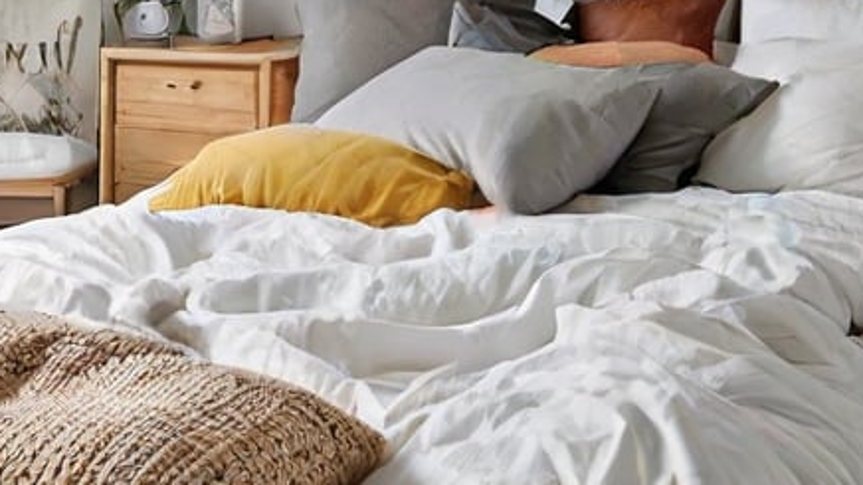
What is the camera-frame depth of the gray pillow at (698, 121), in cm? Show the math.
Opposite edges: (598, 191), (775, 84)
Real size parallel to the image plane ≈ 36.3 cm
Size in the image = √((775 − 598)² + (191 − 84)²) = 207 px
Focal length ≈ 1980 px
Depth = focal length × real size ÷ size in the image = 1980 × 36.3 ÷ 207 = 347.2 cm
